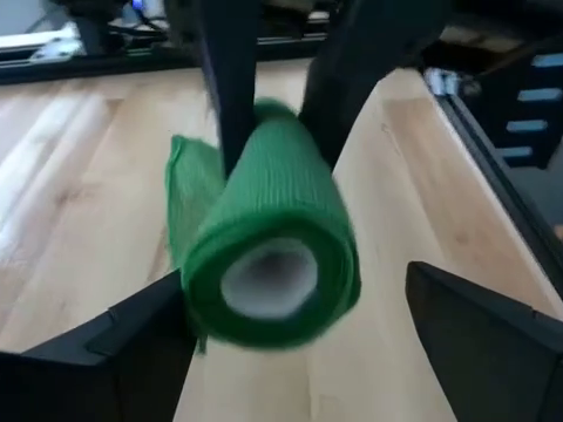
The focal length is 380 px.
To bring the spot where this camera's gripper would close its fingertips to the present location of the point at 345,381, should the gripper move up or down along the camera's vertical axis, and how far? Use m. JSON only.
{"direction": "down", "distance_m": 0.066}

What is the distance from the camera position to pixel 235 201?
8.0 centimetres

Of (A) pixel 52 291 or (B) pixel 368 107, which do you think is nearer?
(A) pixel 52 291

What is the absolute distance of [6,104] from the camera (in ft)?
1.400

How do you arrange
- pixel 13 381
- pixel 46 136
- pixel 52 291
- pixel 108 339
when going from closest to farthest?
pixel 13 381 < pixel 108 339 < pixel 52 291 < pixel 46 136

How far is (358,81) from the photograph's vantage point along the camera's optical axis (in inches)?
4.92

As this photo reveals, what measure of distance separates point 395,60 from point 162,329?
10.6 cm

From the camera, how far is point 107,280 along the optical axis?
24.2 cm

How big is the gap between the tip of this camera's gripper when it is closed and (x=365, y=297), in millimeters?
128

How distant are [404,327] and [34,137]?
38.0 centimetres

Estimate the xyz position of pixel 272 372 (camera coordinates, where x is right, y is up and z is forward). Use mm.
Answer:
(-5, -84, 196)

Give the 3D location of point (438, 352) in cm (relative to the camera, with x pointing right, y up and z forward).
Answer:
(3.7, -3.3, 9.0)

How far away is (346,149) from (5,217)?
0.283 m

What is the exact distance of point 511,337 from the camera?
0.067m

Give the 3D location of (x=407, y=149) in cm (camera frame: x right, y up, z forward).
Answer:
(10.6, 5.2, 32.4)

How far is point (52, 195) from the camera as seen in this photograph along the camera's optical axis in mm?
306

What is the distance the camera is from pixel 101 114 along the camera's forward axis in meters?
0.396

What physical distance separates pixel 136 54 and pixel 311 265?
45.9 cm

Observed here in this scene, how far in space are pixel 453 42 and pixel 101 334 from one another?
0.495 feet

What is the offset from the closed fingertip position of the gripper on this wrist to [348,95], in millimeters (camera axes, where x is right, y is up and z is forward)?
(17, 58, 17)

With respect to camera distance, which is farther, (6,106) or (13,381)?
(6,106)

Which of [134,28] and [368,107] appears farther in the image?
[134,28]

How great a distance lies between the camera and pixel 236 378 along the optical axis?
0.195 metres

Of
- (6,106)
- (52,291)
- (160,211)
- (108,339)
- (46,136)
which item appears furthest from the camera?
(6,106)

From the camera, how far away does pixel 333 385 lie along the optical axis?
19.1cm

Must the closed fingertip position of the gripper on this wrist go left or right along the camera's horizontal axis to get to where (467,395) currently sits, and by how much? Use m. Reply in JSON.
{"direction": "right", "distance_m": 0.033}
